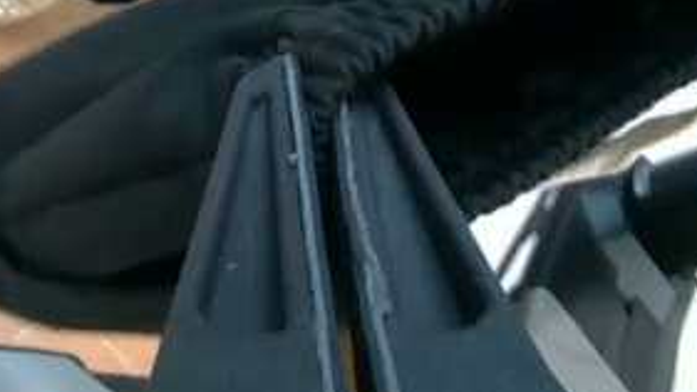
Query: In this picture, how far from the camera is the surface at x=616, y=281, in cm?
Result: 60.4 centimetres
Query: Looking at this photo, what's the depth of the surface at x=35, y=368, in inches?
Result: 35.2 inches
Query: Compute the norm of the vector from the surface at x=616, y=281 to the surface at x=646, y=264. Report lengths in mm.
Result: 43 millimetres
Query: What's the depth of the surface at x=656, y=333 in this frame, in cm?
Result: 61.6 centimetres
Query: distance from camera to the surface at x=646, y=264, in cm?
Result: 63.2 centimetres
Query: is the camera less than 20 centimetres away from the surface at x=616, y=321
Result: no
